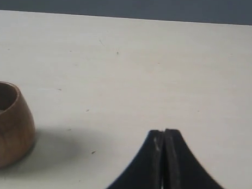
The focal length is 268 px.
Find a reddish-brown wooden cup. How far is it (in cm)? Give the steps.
Pixel: (10, 124)
Opposite edges: (14, 85), (14, 163)
Size in pixels = 163 - 85 = 78 px
True size ≈ 8.4 cm
Distance = focal length * true size / size in pixels = 268 * 8.4 / 78 = 28.9 cm
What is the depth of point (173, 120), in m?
0.38
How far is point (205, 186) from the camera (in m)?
0.07
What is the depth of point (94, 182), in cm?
29.2
